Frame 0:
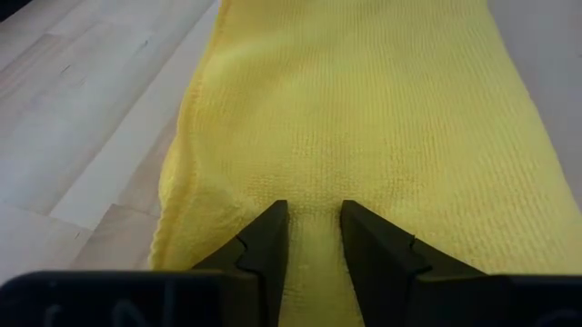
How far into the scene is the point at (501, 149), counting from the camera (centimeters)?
The point at (501, 149) sits 12.1 cm from the camera.
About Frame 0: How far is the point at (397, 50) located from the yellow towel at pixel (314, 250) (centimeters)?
The 3D distance between the point at (397, 50) and the yellow towel at pixel (314, 250) comes to 11.6 cm.
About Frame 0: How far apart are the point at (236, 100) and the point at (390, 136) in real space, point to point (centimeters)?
The Euclidean distance from the point at (236, 100) to the point at (390, 136) measures 7.3 cm.
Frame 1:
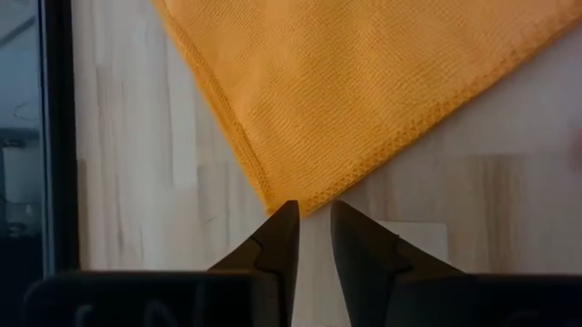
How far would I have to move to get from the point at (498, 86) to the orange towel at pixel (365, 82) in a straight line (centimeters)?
A straight line from the point at (498, 86) to the orange towel at pixel (365, 82) would be 4.8 cm long.
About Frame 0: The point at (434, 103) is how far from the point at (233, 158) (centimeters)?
Between the point at (233, 158) and the point at (434, 103), the distance is 9.5 cm.
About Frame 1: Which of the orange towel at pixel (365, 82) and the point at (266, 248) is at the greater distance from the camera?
Seen from the camera, of the orange towel at pixel (365, 82) and the point at (266, 248) the further one is the orange towel at pixel (365, 82).
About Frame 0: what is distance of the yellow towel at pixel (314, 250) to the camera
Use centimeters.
The z-distance from the camera to the yellow towel at pixel (314, 250) is 10.3 cm.
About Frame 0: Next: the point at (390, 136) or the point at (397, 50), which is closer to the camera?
Of the point at (390, 136) and the point at (397, 50), the shallower in depth is the point at (390, 136).
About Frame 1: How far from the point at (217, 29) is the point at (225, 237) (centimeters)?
As the crow flies, the point at (225, 237) to the point at (217, 29) is 11.7 cm.
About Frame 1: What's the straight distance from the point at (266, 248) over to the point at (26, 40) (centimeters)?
The point at (266, 248) and the point at (26, 40) are 33.7 cm apart.
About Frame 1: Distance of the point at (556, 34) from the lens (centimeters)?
From the look of it, the point at (556, 34) is 9.3 cm from the camera.
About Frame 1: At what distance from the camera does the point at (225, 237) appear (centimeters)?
The estimated depth of the point at (225, 237) from the camera is 17.1 cm.
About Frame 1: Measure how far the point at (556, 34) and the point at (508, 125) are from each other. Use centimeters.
The straight-line distance between the point at (556, 34) and the point at (508, 125) is 3.1 cm.
